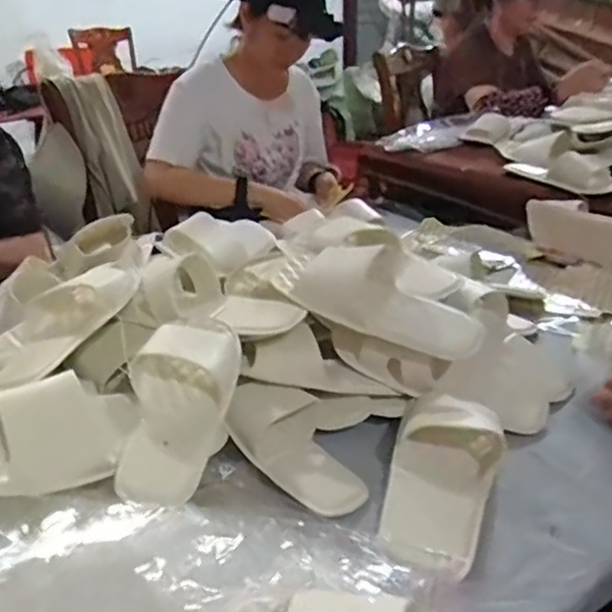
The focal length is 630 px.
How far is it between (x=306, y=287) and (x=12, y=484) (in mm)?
366

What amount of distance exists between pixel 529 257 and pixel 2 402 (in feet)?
2.967

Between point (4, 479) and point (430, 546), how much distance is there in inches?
14.76

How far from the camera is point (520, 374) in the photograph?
76.6 centimetres

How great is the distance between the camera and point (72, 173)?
143.1 centimetres

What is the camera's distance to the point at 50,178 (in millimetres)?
1430

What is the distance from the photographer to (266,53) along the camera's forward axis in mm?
1241

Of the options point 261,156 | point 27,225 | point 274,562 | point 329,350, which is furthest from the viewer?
point 261,156

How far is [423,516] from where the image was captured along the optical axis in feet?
1.936

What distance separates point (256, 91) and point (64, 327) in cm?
84.4

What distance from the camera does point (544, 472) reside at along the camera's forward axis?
0.655 metres

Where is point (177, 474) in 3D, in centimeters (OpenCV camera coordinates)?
(-11.6, 15.2, 56.9)

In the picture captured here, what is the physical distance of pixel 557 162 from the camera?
1192 millimetres

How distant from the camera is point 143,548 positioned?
18.48 inches

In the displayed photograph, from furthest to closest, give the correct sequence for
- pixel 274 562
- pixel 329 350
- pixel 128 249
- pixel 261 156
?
pixel 261 156 > pixel 128 249 > pixel 329 350 > pixel 274 562

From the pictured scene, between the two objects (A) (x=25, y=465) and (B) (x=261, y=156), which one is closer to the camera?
(A) (x=25, y=465)

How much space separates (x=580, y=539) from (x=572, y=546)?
0.040 ft

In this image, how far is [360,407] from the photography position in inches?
28.65

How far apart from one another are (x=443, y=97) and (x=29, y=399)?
5.274 feet

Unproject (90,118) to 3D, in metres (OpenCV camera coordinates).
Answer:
(-0.489, -0.426, 1.432)

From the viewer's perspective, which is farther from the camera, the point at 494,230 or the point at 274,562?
the point at 494,230

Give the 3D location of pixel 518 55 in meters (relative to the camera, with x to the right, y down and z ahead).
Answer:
(0.564, -0.664, 1.672)

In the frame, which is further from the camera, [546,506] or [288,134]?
[288,134]
